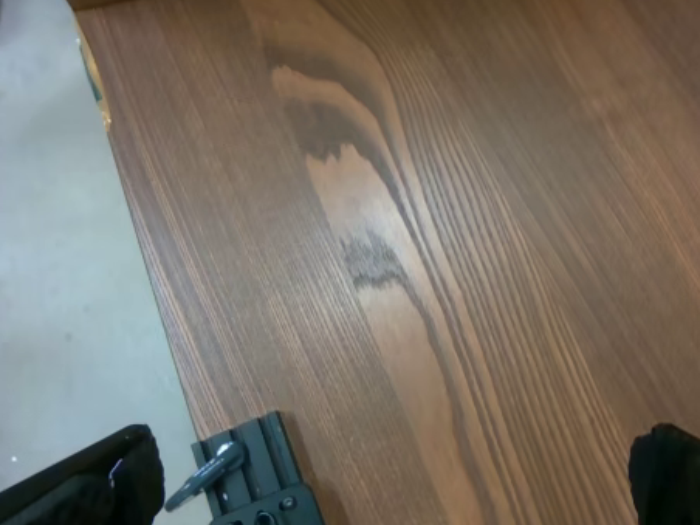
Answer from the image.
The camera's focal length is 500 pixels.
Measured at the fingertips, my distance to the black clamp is 27 cm.
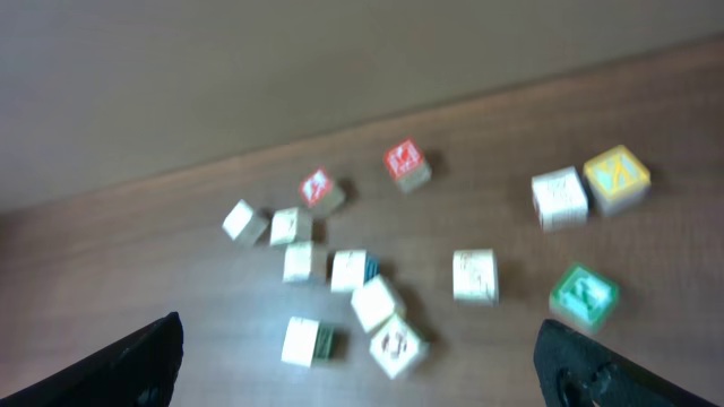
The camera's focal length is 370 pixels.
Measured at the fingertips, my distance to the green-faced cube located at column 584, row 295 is 21 cm.
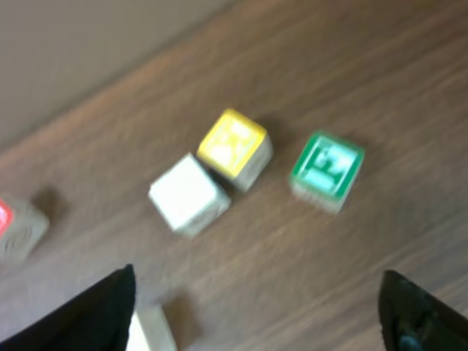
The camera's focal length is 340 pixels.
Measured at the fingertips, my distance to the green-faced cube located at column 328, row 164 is 10 cm.
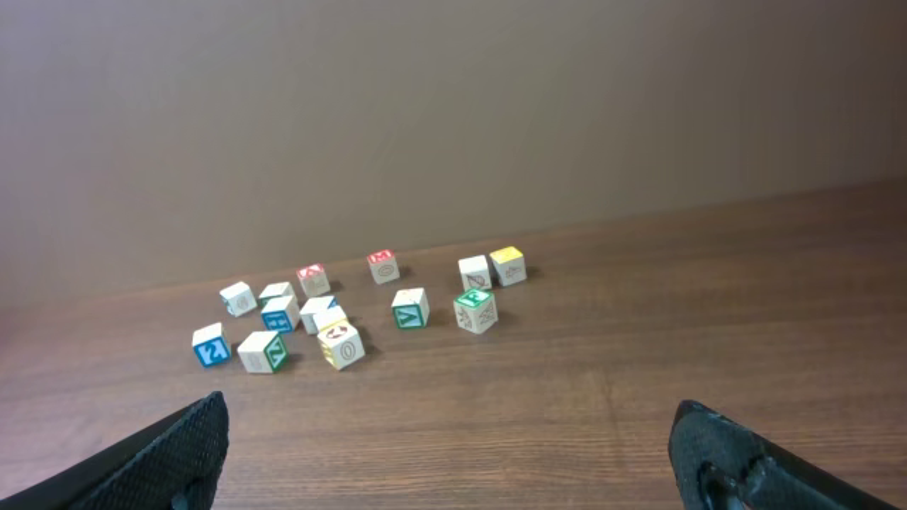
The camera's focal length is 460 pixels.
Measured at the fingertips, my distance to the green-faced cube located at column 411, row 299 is 37 cm.
